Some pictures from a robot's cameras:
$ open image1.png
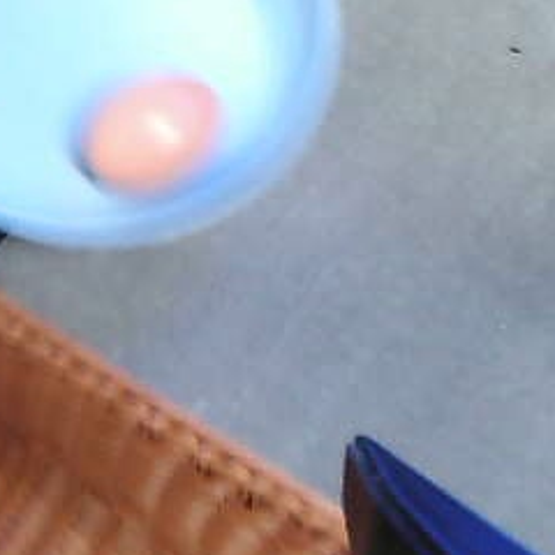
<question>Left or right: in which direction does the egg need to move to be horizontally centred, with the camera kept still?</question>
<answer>Right</answer>
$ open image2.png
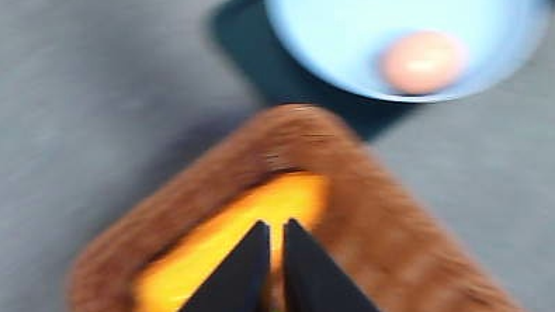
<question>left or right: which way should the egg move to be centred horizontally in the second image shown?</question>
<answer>Left</answer>
